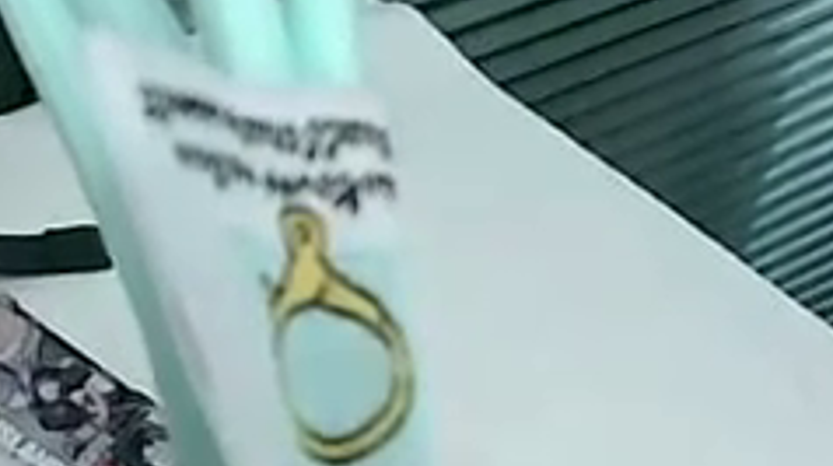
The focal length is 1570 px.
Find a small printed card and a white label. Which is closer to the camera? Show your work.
Small printed card: pixel (15, 380), depth ~ 51.9 cm
White label: pixel (264, 187), depth ~ 10.9 cm
Compare the depths: 10.9 < 51.9
Closer: white label
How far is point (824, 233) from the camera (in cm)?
115.7
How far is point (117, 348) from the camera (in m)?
0.574
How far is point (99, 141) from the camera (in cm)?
10.7
